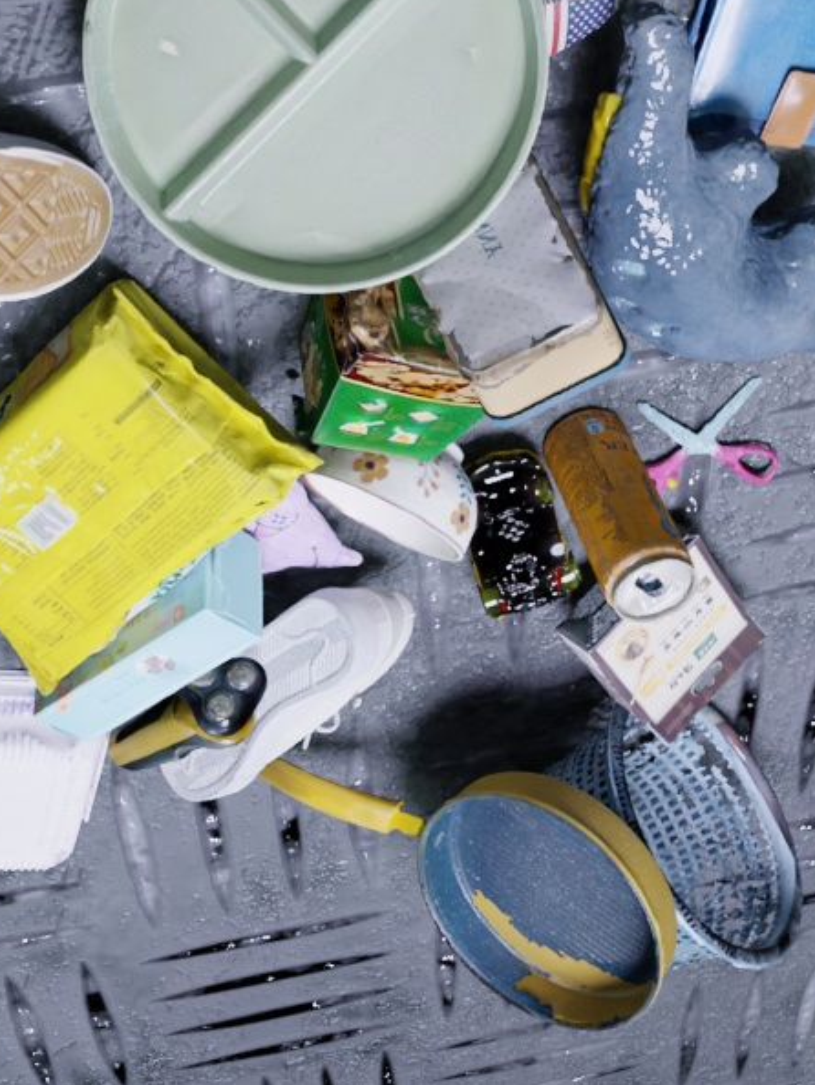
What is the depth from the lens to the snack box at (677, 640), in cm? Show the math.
Edge pixels: (604, 689), (730, 585)
Actual span across the view ≈ 11.7 cm
Span in the image = sqrt((730 - 604)^2 + (689 - 585)^2) = 163 px
Focal length ≈ 1680 px
Distance from the camera = focal length * actual span / span in the image = 1680 * 11.7 / 163 = 120.6 cm
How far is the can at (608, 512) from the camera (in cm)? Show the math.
Edge pixels: (566, 414), (666, 611)
Actual span across the view ≈ 14.1 cm
Span in the image = sqrt((666 - 566)^2 + (611 - 414)^2) = 221 px
Distance from the camera = focal length * actual span / span in the image = 1680 * 14.1 / 221 = 107.2 cm
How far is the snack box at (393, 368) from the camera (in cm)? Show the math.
Edge pixels: (302, 405), (482, 405)
Actual span across the view ≈ 10.5 cm
Span in the image = 482 - 302 = 180 px
Distance from the camera = focal length * actual span / span in the image = 1680 * 10.5 / 180 = 98.0 cm
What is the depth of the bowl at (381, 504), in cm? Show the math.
Edge pixels: (310, 492), (474, 492)
Actual span across the view ≈ 10.3 cm
Span in the image = 474 - 310 = 164 px
Distance from the camera = focal length * actual span / span in the image = 1680 * 10.3 / 164 = 105.5 cm
